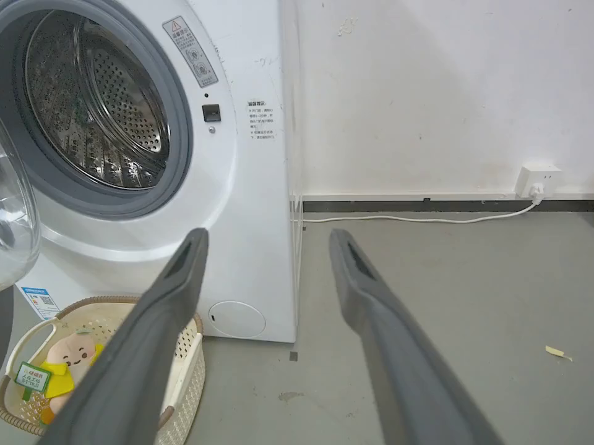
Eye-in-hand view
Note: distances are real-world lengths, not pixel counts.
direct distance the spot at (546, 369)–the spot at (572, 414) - 8.2 cm.
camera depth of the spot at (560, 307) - 71.0 cm.
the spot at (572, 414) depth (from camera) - 52.6 cm.
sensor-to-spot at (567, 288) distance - 75.7 cm.
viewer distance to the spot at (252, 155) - 38.8 cm.
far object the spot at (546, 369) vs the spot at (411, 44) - The spot at (411, 44).
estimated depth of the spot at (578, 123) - 86.7 cm.
